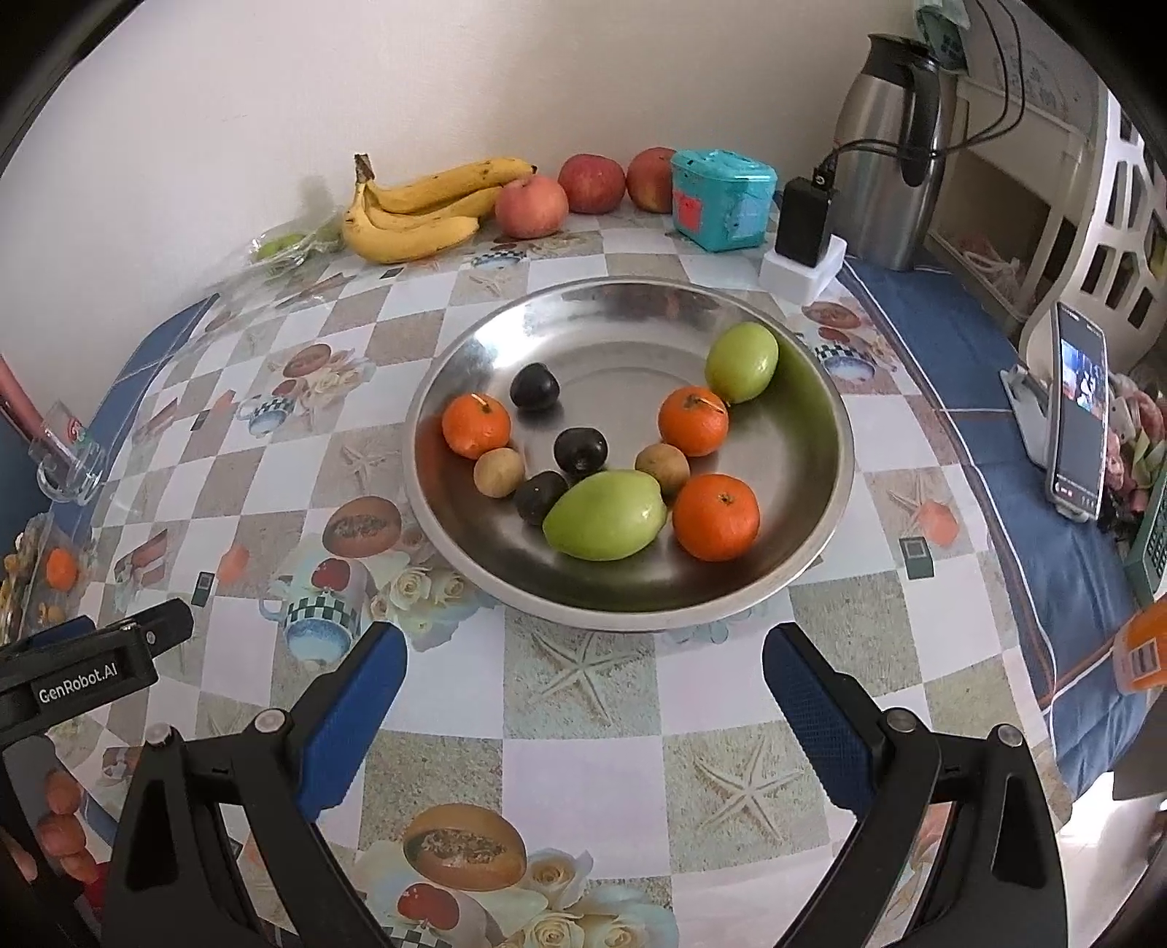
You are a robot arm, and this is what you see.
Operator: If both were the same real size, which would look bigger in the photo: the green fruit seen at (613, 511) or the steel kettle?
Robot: the green fruit
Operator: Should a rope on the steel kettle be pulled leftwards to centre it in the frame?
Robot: yes
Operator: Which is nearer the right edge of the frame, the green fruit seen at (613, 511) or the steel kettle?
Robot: the steel kettle
